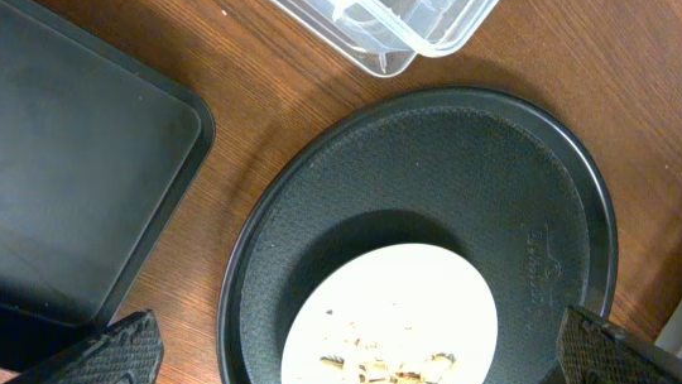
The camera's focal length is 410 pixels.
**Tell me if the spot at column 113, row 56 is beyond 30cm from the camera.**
No.

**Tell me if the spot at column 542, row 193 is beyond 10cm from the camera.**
Yes.

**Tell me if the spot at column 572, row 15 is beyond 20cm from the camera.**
Yes.

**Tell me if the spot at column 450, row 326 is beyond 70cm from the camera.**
No.

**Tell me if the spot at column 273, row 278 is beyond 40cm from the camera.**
No.

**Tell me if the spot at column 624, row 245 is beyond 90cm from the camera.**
No.

